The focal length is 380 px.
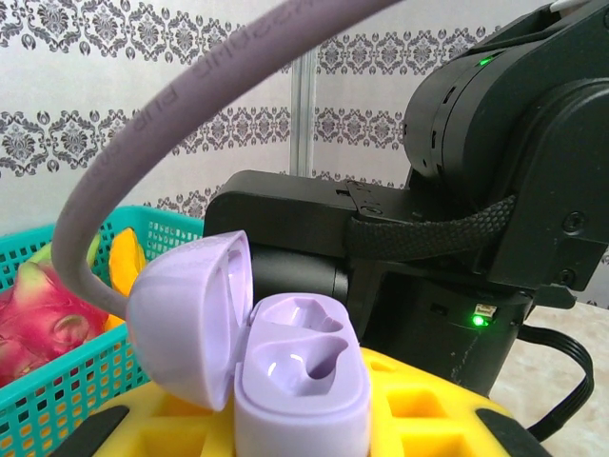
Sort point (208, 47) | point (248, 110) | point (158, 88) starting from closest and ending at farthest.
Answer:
point (158, 88) → point (208, 47) → point (248, 110)

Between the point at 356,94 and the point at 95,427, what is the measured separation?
29.32 inches

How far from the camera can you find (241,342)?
7.2 centimetres

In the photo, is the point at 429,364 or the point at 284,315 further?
the point at 429,364

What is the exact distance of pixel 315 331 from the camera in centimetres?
7.1

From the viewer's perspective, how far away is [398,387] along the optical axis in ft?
0.224

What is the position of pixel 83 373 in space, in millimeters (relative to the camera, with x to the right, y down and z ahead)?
(-147, 97, 254)

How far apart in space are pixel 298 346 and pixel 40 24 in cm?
50.6

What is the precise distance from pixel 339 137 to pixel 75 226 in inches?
29.51

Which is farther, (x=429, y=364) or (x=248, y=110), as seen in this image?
(x=248, y=110)

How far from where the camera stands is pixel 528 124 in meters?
0.094

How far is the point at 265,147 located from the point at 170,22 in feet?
0.931

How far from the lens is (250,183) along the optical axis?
0.426 ft

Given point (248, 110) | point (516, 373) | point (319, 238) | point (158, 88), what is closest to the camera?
point (319, 238)

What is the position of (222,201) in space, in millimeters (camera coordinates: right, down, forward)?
(-24, -10, 120)

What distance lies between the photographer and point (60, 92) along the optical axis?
0.436 metres

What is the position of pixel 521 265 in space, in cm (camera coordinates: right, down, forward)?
(6.1, 0.9, 10.1)

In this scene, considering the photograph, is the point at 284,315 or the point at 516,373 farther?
the point at 516,373

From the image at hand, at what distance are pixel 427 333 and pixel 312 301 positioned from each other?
6.5 centimetres

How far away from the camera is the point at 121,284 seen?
401mm

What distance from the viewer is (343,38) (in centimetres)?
71.1

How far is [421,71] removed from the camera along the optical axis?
647 mm

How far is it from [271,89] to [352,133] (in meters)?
0.182
